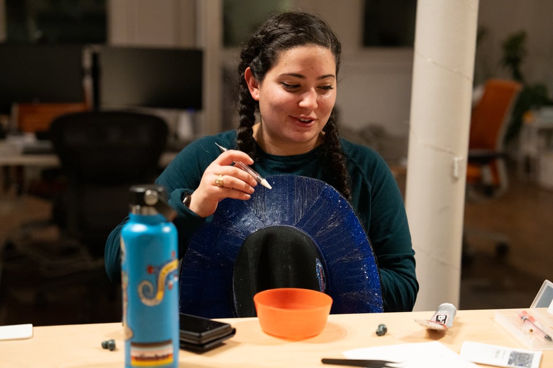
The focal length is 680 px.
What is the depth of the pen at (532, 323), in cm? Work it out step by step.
Edges: (522, 311), (552, 341)
Physical span across the view: about 7.1 cm
Apparent span = sqrt((552 - 522)^2 + (341 - 311)^2) = 42 px
Distance = focal length * physical span / apparent span = 680 * 7.1 / 42 = 115.0 cm
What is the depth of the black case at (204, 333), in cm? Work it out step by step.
Edges: (179, 321), (235, 333)
Physical span across the view: about 8.6 cm
Apparent span = sqrt((235 - 179)^2 + (333 - 321)^2) = 57 px
Distance = focal length * physical span / apparent span = 680 * 8.6 / 57 = 102.6 cm
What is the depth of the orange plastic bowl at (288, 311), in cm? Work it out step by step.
Edges: (253, 301), (332, 301)
Physical span across the view: about 12.4 cm
Apparent span = 332 - 253 = 79 px
Distance = focal length * physical span / apparent span = 680 * 12.4 / 79 = 106.7 cm
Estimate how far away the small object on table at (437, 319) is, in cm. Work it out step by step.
Edges: (423, 326), (455, 307)
Physical span across the view: about 6.3 cm
Apparent span = sqrt((455 - 423)^2 + (326 - 307)^2) = 37 px
Distance = focal length * physical span / apparent span = 680 * 6.3 / 37 = 115.8 cm
